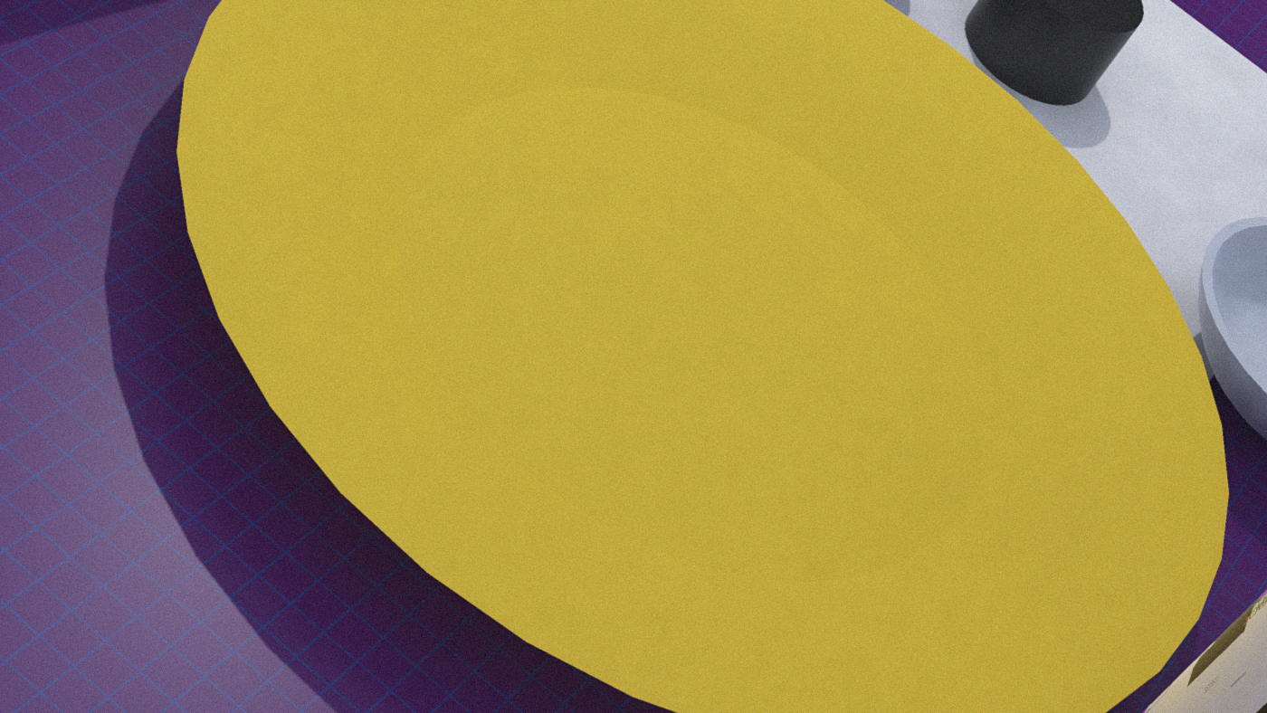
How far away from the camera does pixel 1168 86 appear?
0.710m

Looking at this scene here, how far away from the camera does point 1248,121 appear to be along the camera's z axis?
2.347 feet

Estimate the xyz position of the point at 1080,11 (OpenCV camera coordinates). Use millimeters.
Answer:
(124, -96, 659)

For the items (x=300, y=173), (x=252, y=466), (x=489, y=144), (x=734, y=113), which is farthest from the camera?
(x=734, y=113)

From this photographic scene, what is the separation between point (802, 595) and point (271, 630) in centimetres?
11.7

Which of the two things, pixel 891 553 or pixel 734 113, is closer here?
pixel 891 553

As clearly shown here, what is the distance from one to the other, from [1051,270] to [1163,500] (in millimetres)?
76

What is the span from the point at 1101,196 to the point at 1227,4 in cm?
17.4

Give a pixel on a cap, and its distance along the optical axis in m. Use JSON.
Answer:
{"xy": [1051, 43], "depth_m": 0.661}

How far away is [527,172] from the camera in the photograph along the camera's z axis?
0.558m

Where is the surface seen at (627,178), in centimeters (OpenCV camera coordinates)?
(-0.1, -4.3, 57.1)

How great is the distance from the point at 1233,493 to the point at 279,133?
255mm

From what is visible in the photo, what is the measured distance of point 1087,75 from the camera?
671 millimetres

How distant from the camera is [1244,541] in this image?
58.5cm

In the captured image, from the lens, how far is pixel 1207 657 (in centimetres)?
47.1

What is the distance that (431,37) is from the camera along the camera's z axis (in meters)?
0.566

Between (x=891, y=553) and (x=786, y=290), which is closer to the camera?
(x=891, y=553)

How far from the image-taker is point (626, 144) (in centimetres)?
58.0
